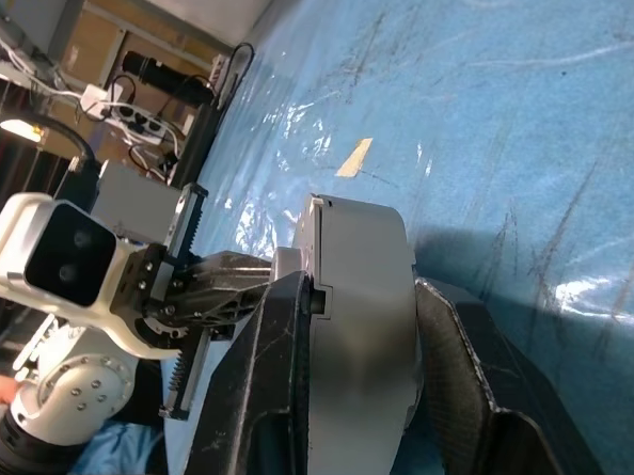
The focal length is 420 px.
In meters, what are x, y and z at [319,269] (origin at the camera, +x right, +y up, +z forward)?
(0.001, -0.007, 0.097)

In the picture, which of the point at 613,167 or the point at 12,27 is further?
the point at 12,27

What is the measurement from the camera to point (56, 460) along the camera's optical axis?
272 millimetres

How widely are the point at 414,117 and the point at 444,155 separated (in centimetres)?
4.0

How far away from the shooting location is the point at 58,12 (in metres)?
0.933

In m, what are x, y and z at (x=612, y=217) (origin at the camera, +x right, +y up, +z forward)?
(0.071, 0.005, 0.101)

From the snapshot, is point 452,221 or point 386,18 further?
point 386,18

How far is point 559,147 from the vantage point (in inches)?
4.79

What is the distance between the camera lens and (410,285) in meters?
0.098

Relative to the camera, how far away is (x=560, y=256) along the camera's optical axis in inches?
4.30

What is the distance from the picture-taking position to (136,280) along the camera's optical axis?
0.204m

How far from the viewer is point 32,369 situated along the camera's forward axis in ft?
0.876

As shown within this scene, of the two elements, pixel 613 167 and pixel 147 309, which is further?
pixel 147 309

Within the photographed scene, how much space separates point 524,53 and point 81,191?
0.195 metres

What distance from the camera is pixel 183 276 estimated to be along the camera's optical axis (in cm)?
20.7

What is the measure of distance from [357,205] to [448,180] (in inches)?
2.40

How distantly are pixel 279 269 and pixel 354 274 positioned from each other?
1.25 inches

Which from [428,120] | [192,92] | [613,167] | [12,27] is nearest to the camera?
[613,167]

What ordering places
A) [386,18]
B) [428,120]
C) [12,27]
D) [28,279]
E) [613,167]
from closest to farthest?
[613,167], [28,279], [428,120], [386,18], [12,27]

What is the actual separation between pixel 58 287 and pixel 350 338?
147 millimetres

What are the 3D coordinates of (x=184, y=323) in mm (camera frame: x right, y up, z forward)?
(-66, -43, 208)

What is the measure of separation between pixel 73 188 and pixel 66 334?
0.116m

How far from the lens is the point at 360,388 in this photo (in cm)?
9.1
